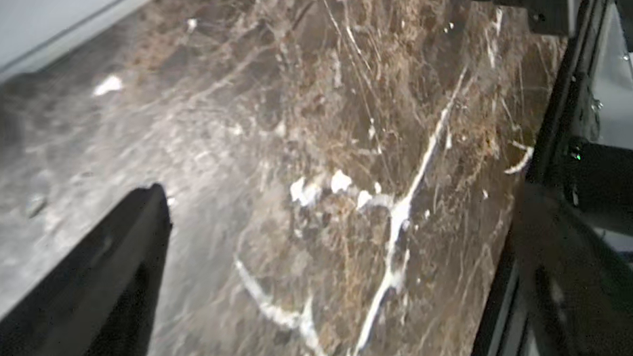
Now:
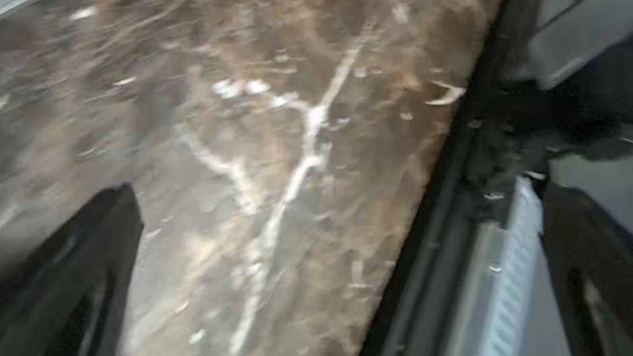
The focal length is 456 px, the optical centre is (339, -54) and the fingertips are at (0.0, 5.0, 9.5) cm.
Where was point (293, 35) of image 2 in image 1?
[385, 96]
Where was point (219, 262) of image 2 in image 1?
out of view
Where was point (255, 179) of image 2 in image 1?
[326, 325]
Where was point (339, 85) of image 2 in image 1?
[426, 163]
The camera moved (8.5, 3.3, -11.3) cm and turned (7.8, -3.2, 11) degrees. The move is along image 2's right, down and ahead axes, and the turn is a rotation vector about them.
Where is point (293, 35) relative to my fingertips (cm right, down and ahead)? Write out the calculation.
Match in image 1: (385, 96)
Lens distortion: small
Without the rotation = (385, 96) rotated by (-7.8, 3.2, -11) degrees = (450, 155)
Shift in x = 450 - 293 = 157 px
Pixels from centre = 450 - 339 = 111 px
Depth = (focal length × move right - pixels from centre × move ahead) / shift = (456 × 8.5 - 111 × (-11.3)) / 157 = (3876 - (-1254.3)) / 157 = 5130.3 / 157 = 32.7 cm
Right of the camera ≈ -3.3 cm
Down from the camera ≈ 5.9 cm
From the fingertips = (right, down, depth) - fingertips = (-3.3, 5.9, 32.7) - (0.0, 5.0, 9.5) = (-3.3, 0.9, 23.2) cm
If I closed now, would that point be between the fingertips? no
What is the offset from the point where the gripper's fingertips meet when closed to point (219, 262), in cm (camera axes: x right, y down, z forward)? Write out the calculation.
Match in image 1: out of view, so can't triangulate
Depth ≈ 24.7 cm
Right of the camera ≈ -6.5 cm
Down from the camera ≈ 16.0 cm
From the fingertips = (right, down, depth) - fingertips = (-6.5, 16.0, 24.7) - (0.0, 5.0, 9.5) = (-6.5, 11.0, 15.2) cm
If I closed now, would that point be between the fingertips? no
